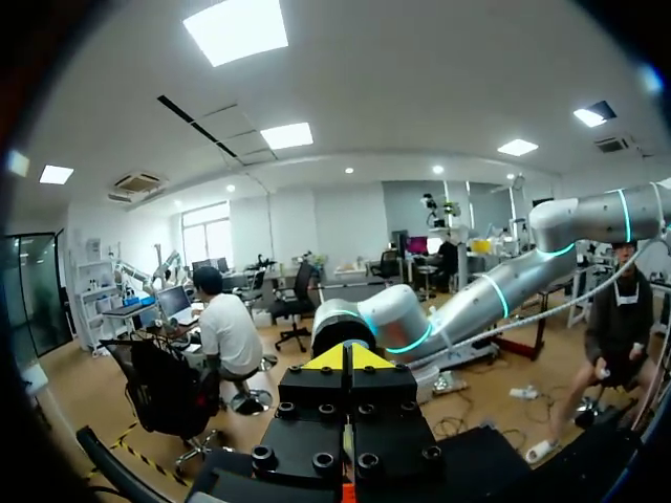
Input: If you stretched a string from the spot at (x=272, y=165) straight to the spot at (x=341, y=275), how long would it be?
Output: Just about 205 cm.
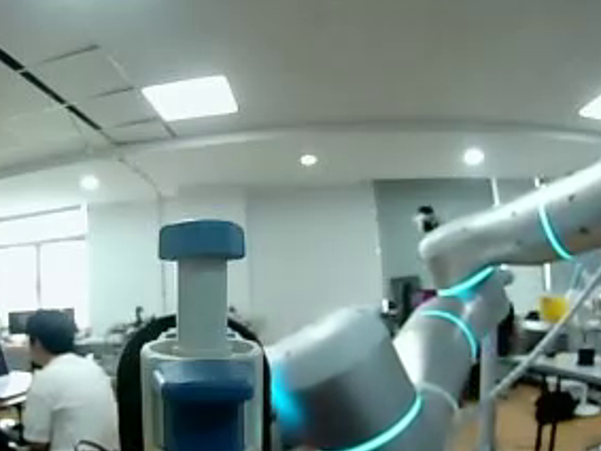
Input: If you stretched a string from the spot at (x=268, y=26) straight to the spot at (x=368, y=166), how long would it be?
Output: Just about 283 cm.
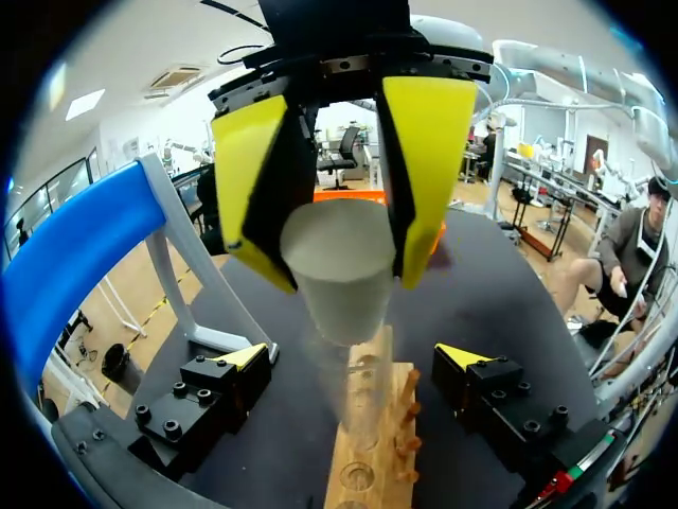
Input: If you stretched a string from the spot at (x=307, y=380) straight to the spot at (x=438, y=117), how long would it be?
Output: Just about 28 cm.
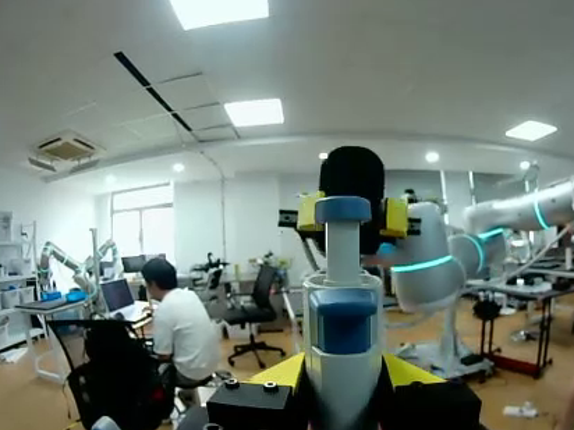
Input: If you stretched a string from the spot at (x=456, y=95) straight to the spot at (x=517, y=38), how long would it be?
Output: Just about 116 cm.
